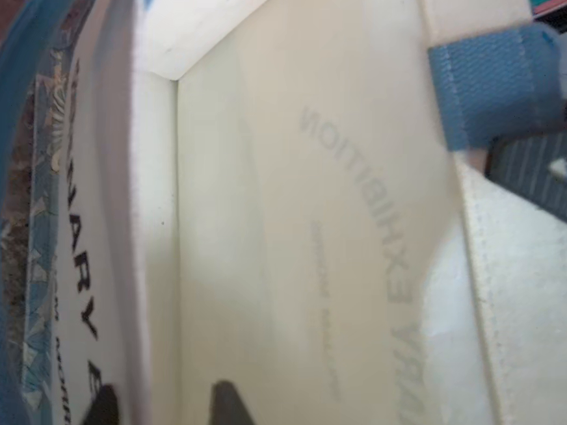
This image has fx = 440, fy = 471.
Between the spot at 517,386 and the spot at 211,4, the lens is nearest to the spot at 517,386.
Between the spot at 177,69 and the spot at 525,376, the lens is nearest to the spot at 525,376.
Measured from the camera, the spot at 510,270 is 175 mm away.
